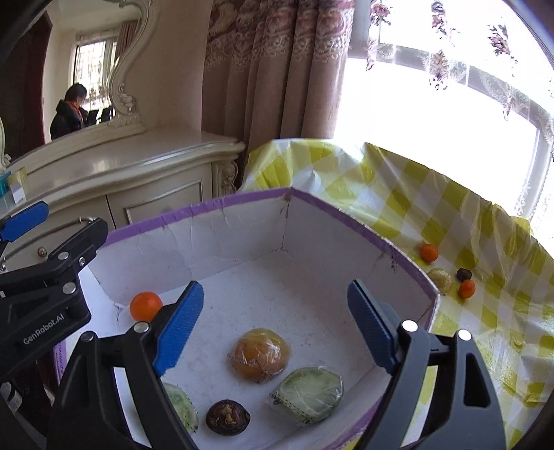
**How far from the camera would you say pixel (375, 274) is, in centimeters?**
About 23.0 cm.

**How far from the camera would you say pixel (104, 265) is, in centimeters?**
About 18.9 cm.

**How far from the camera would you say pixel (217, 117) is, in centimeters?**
About 72.6 cm.

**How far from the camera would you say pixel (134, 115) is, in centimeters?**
About 59.2 cm.

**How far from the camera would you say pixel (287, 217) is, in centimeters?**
About 32.6 cm.

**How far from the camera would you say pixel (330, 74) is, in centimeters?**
About 35.9 cm.

